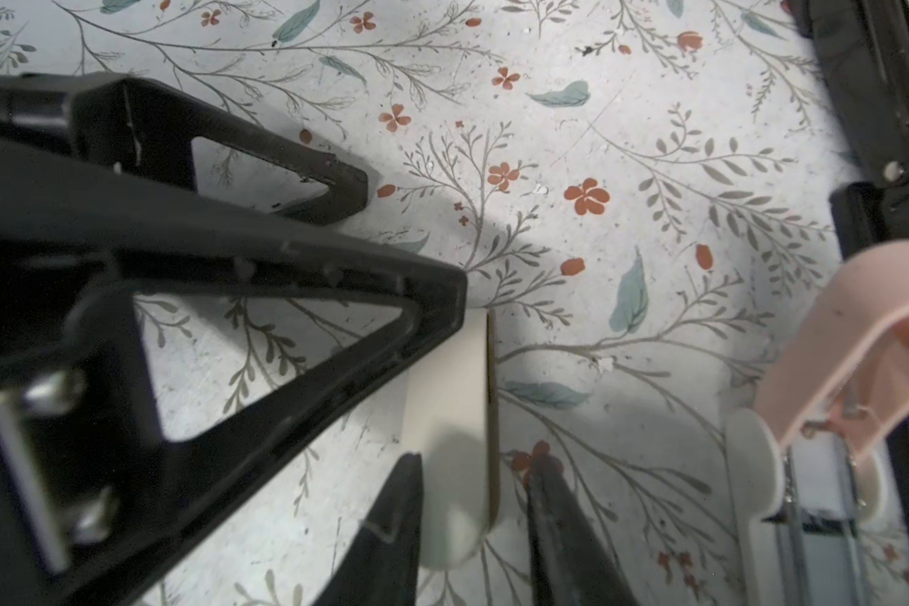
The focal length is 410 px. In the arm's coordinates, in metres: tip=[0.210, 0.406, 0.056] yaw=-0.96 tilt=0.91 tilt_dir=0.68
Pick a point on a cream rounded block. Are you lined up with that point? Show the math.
Cream rounded block: pixel (447, 399)
Spot straight below the gripper: (474, 476)
Gap right in the image ~ -0.007 m
Gap up in the image ~ 0.017 m
Image right, in the arm's axes = (cos(yaw), sin(yaw)) = (cos(-0.96), sin(-0.96)) = (0.574, -0.819)
Image up, in the arm's axes = (-sin(yaw), cos(yaw)) = (0.819, 0.574)
Move = gap right * image right + gap up * image up = -0.007 * (0.574, -0.819) + 0.017 * (0.819, 0.574) = (0.010, 0.015) m
Goal = tip + move = (0.210, 0.406) + (0.010, 0.015) = (0.220, 0.421) m
Distance to move = sqrt(0.010**2 + 0.015**2) = 0.018 m
Lined up (within 0.02 m)? 0.018 < 0.02, so yes
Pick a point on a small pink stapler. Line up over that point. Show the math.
Small pink stapler: pixel (906, 348)
Spot straight below the gripper: (474, 476)
Gap right in the image ~ 0.100 m
Gap up in the image ~ 0.024 m
Image right, in the arm's axes = (cos(yaw), sin(yaw)) = (cos(-0.96), sin(-0.96)) = (0.574, -0.819)
Image up, in the arm's axes = (-sin(yaw), cos(yaw)) = (0.819, 0.574)
Move = gap right * image right + gap up * image up = 0.100 * (0.574, -0.819) + 0.024 * (0.819, 0.574) = (0.077, -0.068) m
Goal = tip + move = (0.210, 0.406) + (0.077, -0.068) = (0.287, 0.338) m
Distance to move = sqrt(0.077**2 + (-0.068)**2) = 0.103 m
Lined up before moving (within 0.02 m)? 0.103 >= 0.02, so no
